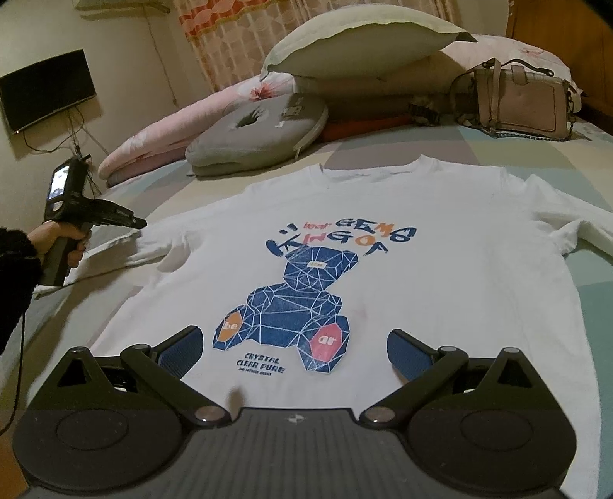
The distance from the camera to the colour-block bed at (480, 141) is 42.1 cm.
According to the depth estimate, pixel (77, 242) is 32.7 cm from the camera.
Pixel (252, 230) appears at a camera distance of 34.2 cm.
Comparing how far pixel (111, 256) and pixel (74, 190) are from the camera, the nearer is pixel (74, 190).
